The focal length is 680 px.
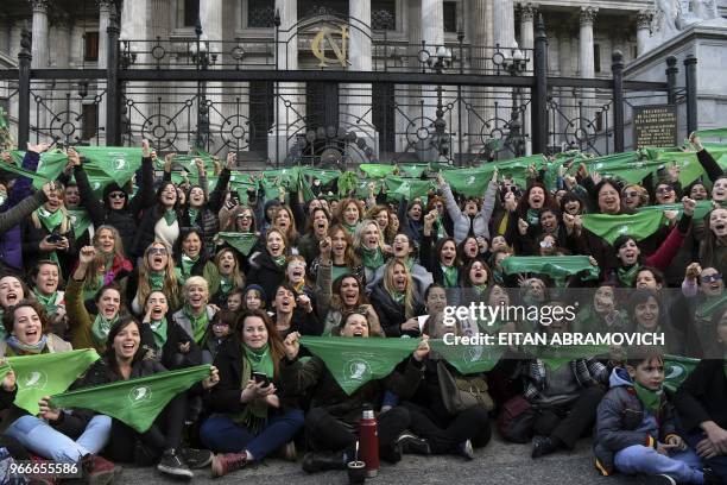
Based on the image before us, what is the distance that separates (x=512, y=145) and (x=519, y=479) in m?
10.1

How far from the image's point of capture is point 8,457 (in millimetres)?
4961

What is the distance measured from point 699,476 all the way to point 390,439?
7.78ft

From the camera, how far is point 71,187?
8805 mm

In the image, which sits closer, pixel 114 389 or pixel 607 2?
pixel 114 389

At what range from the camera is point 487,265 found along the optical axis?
7.66 meters

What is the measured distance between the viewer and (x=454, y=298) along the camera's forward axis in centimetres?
711

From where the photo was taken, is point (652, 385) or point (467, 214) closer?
point (652, 385)

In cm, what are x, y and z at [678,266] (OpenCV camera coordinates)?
(335, 26, 725)

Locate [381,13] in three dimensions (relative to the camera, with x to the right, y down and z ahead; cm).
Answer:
(103, -1279, 3822)

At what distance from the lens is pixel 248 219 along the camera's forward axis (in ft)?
28.9

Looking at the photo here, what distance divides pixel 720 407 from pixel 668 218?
3.14m

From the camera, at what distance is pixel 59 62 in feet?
148

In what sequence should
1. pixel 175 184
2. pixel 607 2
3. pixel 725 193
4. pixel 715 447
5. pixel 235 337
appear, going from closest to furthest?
pixel 715 447
pixel 235 337
pixel 725 193
pixel 175 184
pixel 607 2

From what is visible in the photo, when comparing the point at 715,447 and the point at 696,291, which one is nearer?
the point at 715,447

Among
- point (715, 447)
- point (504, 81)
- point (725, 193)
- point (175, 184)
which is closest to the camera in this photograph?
point (715, 447)

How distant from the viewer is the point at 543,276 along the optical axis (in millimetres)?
7359

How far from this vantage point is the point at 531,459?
594cm

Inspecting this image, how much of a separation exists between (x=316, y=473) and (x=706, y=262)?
4306 mm

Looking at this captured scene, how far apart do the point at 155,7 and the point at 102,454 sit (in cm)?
3468

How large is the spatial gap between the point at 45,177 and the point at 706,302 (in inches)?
280

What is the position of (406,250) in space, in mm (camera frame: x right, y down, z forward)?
(483, 86, 7617)

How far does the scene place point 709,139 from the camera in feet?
43.5
